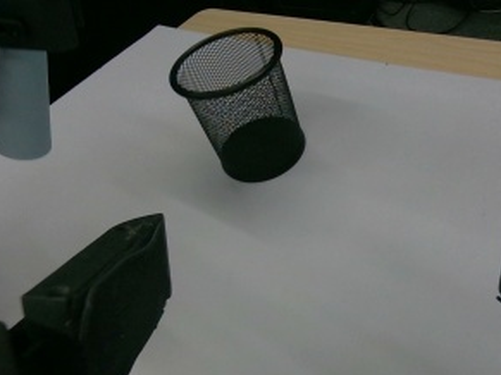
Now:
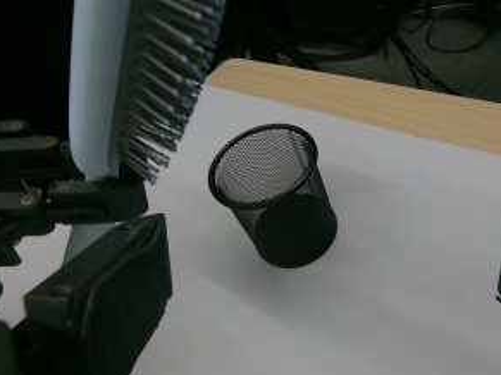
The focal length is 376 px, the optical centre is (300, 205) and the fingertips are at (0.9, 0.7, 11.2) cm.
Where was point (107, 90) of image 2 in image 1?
out of view
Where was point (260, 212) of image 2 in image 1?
[222, 113]
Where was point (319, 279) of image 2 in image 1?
[285, 195]
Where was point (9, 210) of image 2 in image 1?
out of view
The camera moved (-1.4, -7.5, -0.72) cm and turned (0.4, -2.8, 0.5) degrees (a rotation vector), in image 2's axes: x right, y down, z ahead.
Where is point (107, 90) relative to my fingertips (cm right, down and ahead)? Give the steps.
Same point in image 1: out of view, so can't triangulate
Estimated depth ~ 12.4 cm
Right of the camera = (x - centre x) * depth / focal length = (107 - 300) * 12.4 / 376 = -6.4 cm
Down from the camera = (y - centre y) * depth / focal length = (90 - 205) * 12.4 / 376 = -3.8 cm
Offset = (right, down, depth) - fingertips = (-6.4, -3.8, 12.4) - (0.9, 0.7, 11.2) = (-7.3, -4.5, 1.2) cm
Between the fingers? no
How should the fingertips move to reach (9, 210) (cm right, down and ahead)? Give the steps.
Same point in image 1: out of view, so can't triangulate
Estimated depth ~ 16.0 cm
Right of the camera = (x - centre x) * depth / focal length = (9 - 300) * 16.0 / 376 = -12.4 cm
Down from the camera = (y - centre y) * depth / focal length = (210 - 205) * 16.0 / 376 = 0.2 cm
Offset = (right, down, depth) - fingertips = (-12.4, 0.2, 16.0) - (0.9, 0.7, 11.2) = (-13.3, -0.5, 4.8) cm
Between the fingers? no
